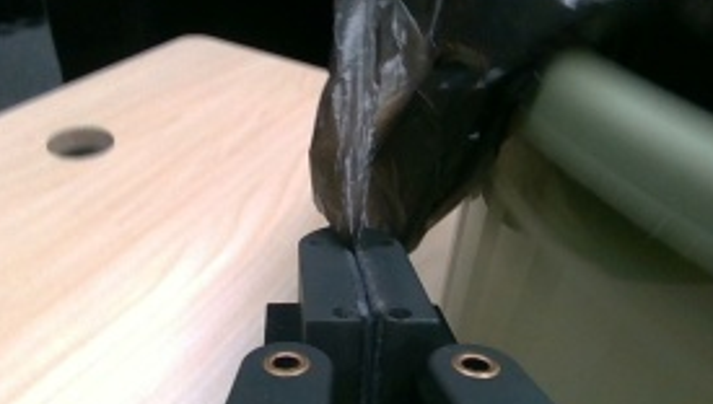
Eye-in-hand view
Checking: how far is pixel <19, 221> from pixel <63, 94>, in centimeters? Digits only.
18.6
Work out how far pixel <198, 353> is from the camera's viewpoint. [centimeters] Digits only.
27.2
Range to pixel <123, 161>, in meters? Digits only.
0.402
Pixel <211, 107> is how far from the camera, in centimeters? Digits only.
49.0
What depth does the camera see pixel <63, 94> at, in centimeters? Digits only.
47.8
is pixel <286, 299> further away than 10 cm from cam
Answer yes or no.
yes
